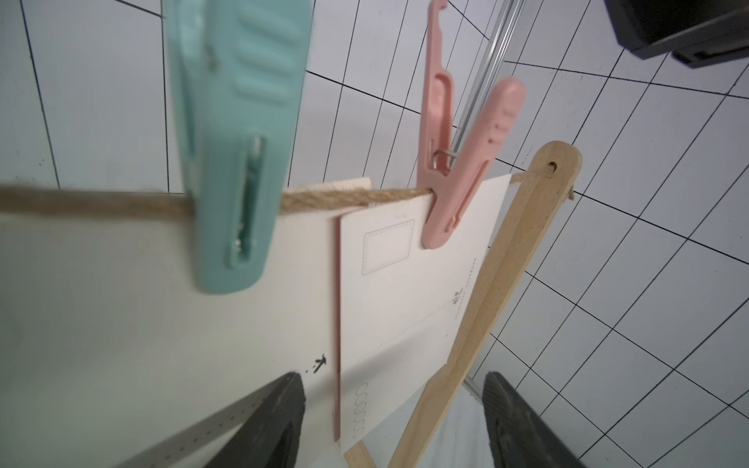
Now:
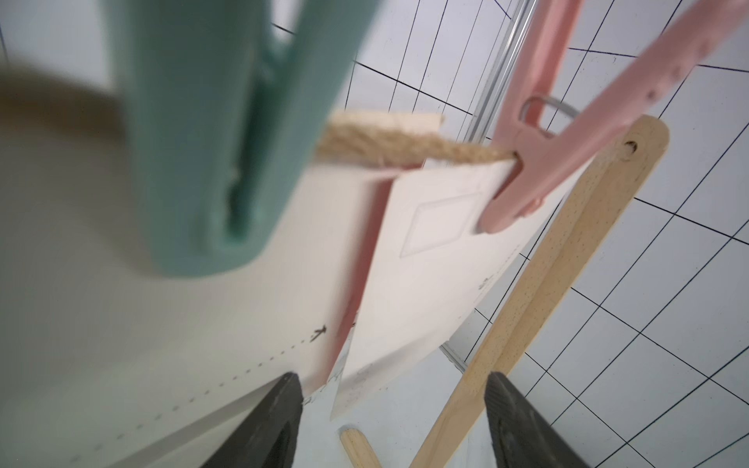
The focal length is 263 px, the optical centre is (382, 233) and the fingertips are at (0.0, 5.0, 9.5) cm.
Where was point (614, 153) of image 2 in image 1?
[541, 172]
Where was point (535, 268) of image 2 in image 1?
[488, 267]
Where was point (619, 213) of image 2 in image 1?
[547, 220]
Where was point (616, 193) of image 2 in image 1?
[544, 203]
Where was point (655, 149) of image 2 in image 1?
[569, 168]
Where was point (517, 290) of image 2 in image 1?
[476, 286]
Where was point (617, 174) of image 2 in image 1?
[544, 188]
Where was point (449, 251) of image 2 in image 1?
[405, 266]
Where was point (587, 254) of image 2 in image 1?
[527, 254]
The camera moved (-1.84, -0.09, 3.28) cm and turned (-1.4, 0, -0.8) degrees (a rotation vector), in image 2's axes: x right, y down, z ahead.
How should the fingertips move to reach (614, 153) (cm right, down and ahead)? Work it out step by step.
In image 1: (541, 172)
Lens distortion: small
Corrected for the turn = (541, 172) rotated by (1.4, 0, 0.8) degrees = (543, 167)
Disparity in x = 543 - 614 = -71 px
Pixels from centre = 543 - 382 = 161 px
Depth = (focal length * move right - pixels from centre * move ahead) / disparity = (263 * (-1.84) - 161 * 3.28) / (-71) = (-483.92 - 528.08) / (-71) = -1012 / (-71) = 14.3 cm
Right of the camera ~ 12.7 cm
Down from the camera ~ -4.1 cm
Offset = (right, down, depth) - fingertips = (12.7, -4.1, 14.3) - (0.0, 5.0, 9.5) = (12.7, -9.1, 4.8) cm
If I closed now, would that point be between the fingertips? no
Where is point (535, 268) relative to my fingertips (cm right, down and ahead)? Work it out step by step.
In image 1: (488, 267)
Lens distortion: small
Corrected for the turn = (488, 267) rotated by (1.4, 0, 0.8) degrees = (487, 262)
Disparity in x = 487 - 535 = -48 px
Pixels from centre = 487 - 382 = 105 px
Depth = (focal length * move right - pixels from centre * move ahead) / disparity = (263 * (-1.84) - 105 * 3.28) / (-48) = (-483.92 - 344.4) / (-48) = -828.32 / (-48) = 17.3 cm
Right of the camera ~ 10.1 cm
Down from the camera ~ 2.1 cm
Offset = (right, down, depth) - fingertips = (10.1, 2.1, 17.3) - (0.0, 5.0, 9.5) = (10.1, -2.9, 7.8) cm
If I closed now, would that point be between the fingertips? no
